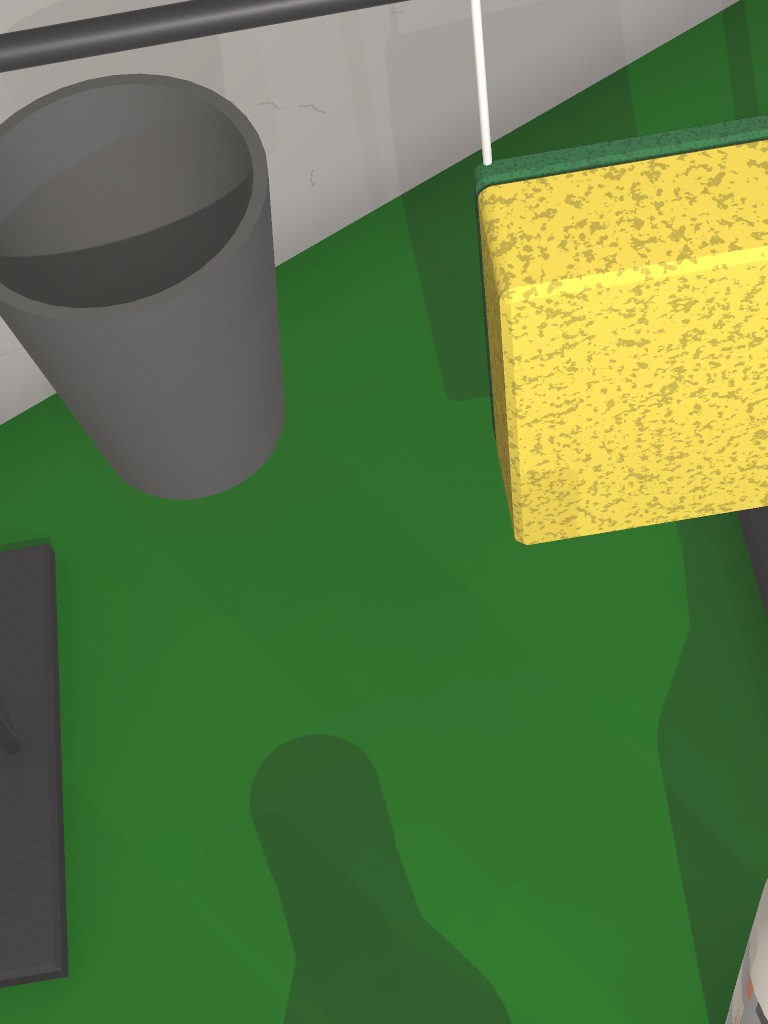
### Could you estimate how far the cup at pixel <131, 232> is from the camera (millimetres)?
384 millimetres

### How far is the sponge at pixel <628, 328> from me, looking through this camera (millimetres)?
351 millimetres

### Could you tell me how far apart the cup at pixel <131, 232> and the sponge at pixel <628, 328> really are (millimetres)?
118 millimetres

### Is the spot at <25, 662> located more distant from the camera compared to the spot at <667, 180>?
Yep

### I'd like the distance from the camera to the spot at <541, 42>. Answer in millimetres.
677 millimetres

